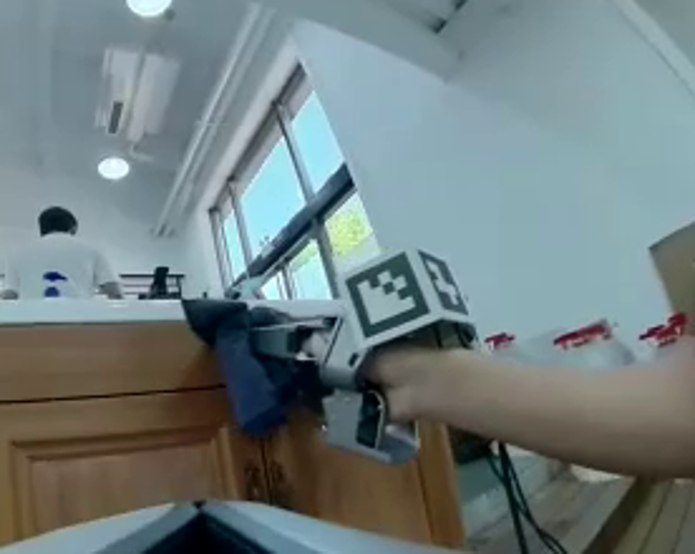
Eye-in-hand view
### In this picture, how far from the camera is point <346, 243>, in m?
4.31

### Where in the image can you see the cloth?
<250, 371>

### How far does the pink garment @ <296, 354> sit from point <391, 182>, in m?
not found

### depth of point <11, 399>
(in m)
0.22

